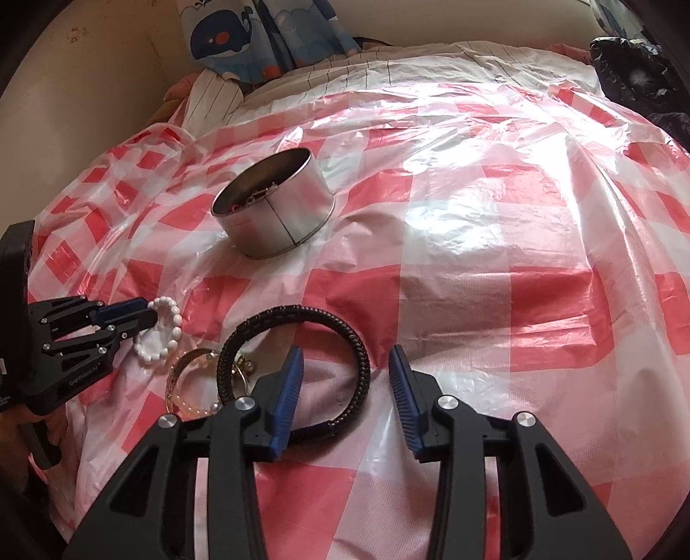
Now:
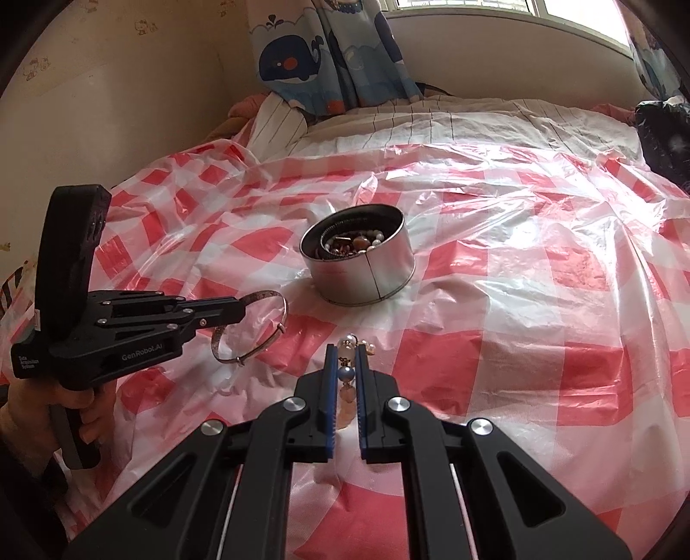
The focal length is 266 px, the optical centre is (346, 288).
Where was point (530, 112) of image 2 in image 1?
[474, 52]
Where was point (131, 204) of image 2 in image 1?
[74, 207]
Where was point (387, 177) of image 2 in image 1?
[313, 126]
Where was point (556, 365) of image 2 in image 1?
[502, 296]
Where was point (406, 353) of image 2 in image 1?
[313, 295]
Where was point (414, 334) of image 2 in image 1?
[322, 274]
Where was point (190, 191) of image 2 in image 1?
[129, 181]
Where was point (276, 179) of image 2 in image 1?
[211, 151]
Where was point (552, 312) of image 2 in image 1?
[491, 231]
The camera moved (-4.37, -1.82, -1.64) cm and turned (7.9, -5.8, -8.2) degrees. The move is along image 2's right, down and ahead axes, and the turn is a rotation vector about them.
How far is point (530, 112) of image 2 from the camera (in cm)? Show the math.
Same point in image 1: (474, 52)
Lens distortion: too large to triangulate
Depth by eye ≈ 48.2 cm
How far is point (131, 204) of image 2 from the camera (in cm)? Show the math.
Same point in image 1: (74, 207)
Lens distortion: too large to triangulate
Depth by eye ≈ 35.3 cm
